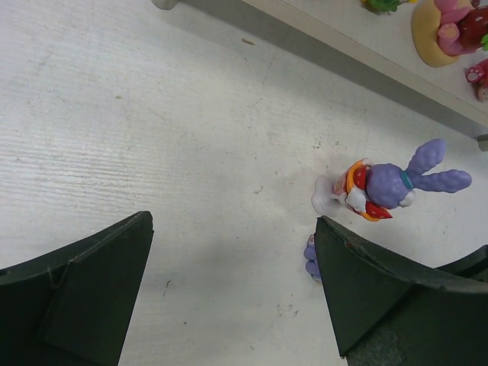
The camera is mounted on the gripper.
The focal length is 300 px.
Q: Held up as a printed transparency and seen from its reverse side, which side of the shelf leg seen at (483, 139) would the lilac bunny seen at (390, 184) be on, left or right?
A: Right.
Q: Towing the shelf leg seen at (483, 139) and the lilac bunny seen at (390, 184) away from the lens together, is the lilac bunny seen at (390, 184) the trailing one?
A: Yes.
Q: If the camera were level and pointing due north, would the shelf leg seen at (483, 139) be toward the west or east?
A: East.
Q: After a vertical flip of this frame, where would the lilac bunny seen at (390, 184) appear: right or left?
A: Right.
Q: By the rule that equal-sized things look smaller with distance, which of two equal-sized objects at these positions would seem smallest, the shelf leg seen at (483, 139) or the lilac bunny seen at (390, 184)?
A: The shelf leg.
